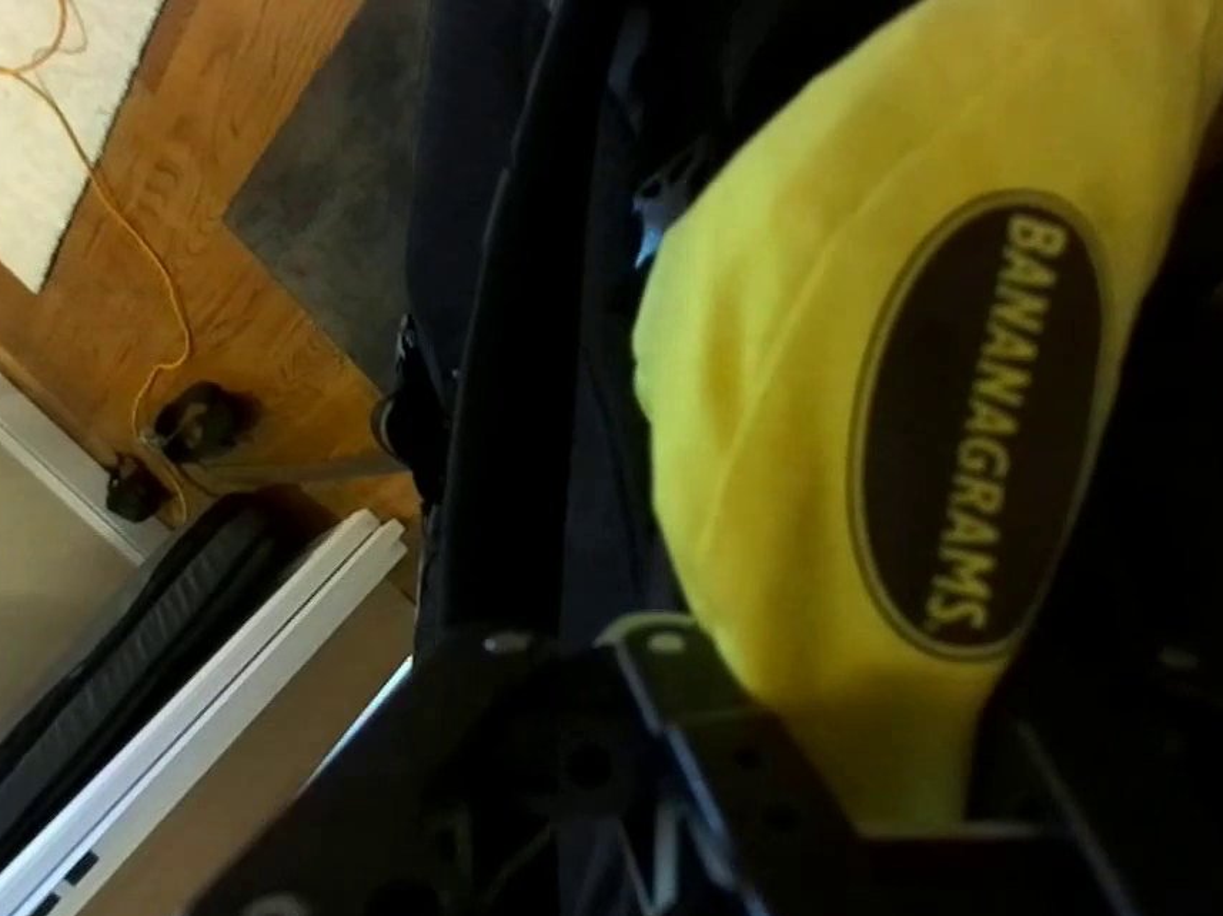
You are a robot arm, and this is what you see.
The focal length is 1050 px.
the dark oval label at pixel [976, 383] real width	1 inch.
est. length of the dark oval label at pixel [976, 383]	2 inches.
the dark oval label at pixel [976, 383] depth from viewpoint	4 inches.
